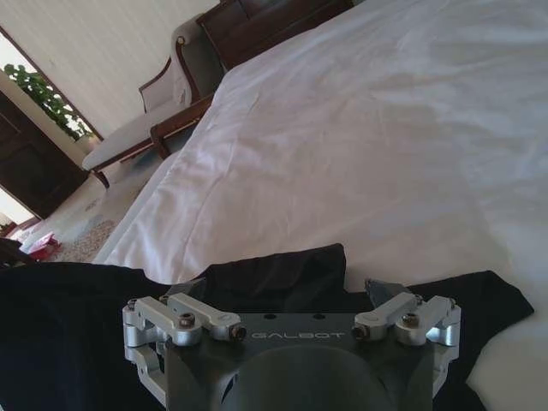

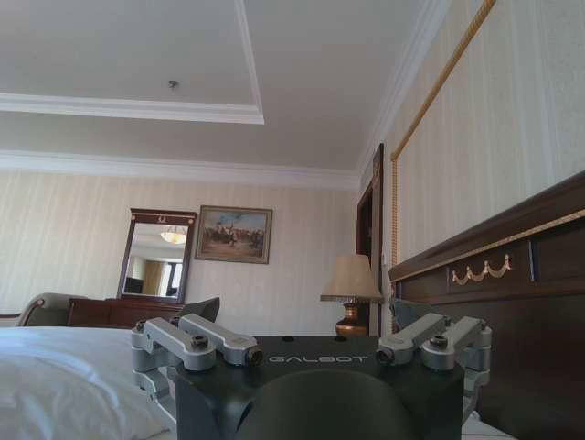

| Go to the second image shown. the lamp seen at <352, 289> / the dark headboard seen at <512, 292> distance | 1.48 metres. |
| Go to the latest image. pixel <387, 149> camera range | 2.65 metres. |
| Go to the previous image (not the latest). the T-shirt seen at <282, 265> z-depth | 0.35 metres. |
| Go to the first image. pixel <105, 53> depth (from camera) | 3.47 metres. |
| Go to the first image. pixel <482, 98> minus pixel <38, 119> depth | -3.90 metres. |
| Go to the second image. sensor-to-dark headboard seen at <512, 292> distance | 0.88 metres. |
